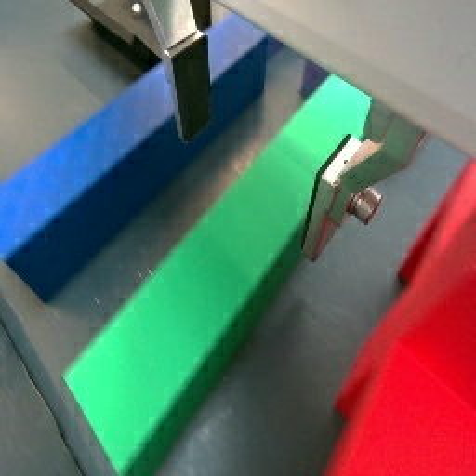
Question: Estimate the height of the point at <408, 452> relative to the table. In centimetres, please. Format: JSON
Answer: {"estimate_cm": 6.5}

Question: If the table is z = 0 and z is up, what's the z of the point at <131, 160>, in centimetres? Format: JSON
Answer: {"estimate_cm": 3.2}

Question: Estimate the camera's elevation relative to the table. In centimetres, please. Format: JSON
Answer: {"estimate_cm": 15.1}

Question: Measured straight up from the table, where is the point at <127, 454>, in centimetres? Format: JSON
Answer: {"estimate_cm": 3.6}

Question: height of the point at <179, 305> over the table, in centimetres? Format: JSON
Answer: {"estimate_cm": 3.6}

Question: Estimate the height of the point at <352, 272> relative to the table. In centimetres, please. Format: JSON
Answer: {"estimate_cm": 0.0}

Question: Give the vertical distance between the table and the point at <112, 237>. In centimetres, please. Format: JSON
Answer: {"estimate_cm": 0.0}

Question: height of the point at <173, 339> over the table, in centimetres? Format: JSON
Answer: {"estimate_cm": 3.6}

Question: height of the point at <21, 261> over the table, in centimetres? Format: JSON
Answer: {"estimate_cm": 3.0}

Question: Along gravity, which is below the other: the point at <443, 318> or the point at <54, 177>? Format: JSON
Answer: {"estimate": "point at <54, 177>"}

